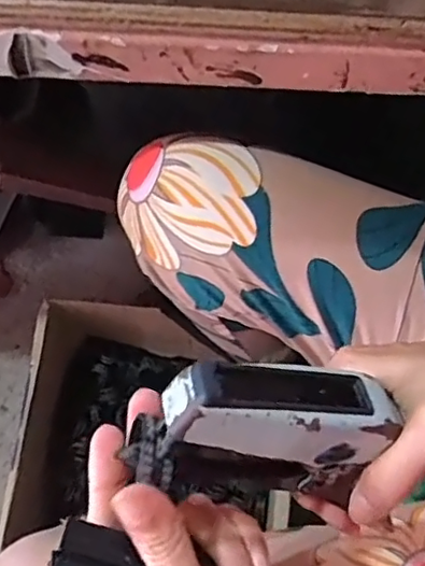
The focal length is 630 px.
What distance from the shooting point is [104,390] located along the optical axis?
0.996 metres

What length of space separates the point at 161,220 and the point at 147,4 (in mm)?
150

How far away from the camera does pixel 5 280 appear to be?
1.138 meters

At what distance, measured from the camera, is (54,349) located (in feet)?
3.228

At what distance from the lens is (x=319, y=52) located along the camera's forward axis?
0.342 metres

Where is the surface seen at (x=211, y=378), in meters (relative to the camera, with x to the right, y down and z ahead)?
(0.000, 0.034, 0.228)

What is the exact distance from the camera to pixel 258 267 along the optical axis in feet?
1.407

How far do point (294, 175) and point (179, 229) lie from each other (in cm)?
8.8

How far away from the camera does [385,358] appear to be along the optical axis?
28.5 cm

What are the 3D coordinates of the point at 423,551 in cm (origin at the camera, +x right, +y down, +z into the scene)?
(13.6, 17.1, 40.2)

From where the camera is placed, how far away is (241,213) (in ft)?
1.380

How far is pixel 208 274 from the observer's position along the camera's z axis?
455mm

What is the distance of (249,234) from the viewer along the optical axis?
1.385 ft

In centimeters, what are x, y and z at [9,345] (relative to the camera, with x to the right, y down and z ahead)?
(-35.6, 10.8, 114.6)

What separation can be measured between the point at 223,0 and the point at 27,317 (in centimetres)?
92.2
